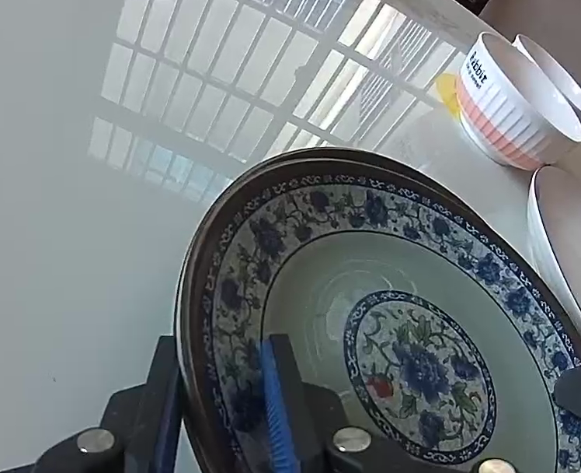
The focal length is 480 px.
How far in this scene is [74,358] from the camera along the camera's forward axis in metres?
0.15

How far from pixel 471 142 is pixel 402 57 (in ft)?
0.34

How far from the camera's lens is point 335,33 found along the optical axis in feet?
1.23

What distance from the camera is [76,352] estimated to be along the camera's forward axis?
0.15 m

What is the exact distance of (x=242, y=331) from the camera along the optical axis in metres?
0.15

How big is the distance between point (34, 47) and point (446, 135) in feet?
0.98

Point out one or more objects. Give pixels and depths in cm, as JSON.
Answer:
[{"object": "blue-and-white floral plate", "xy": [415, 352], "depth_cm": 19.5}]

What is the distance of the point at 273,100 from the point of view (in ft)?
0.92

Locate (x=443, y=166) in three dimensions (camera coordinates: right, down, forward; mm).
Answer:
(111, -49, 331)

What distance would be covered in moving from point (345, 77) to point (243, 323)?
239 millimetres

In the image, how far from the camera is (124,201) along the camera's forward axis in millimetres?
193

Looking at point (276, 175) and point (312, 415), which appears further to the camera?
point (276, 175)

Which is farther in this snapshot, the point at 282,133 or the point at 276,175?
the point at 282,133

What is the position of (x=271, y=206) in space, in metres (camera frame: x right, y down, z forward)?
(-0.007, -0.011, 0.183)

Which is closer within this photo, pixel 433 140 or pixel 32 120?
pixel 32 120

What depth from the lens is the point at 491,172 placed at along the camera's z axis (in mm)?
363

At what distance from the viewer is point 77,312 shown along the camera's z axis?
6.23 inches

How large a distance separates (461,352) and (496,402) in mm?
30
